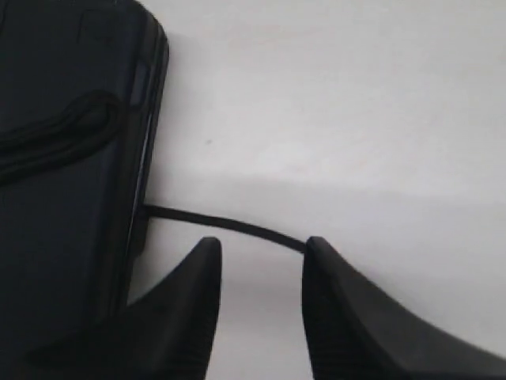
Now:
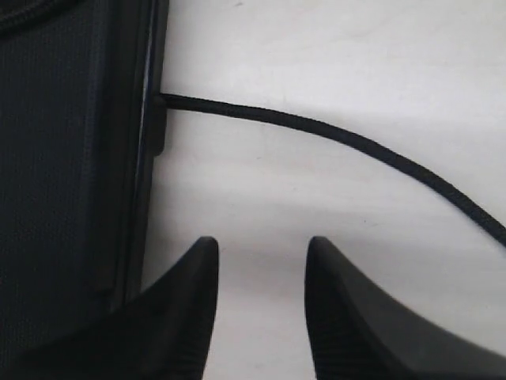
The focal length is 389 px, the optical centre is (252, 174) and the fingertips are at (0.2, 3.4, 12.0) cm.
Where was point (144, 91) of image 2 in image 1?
[134, 201]
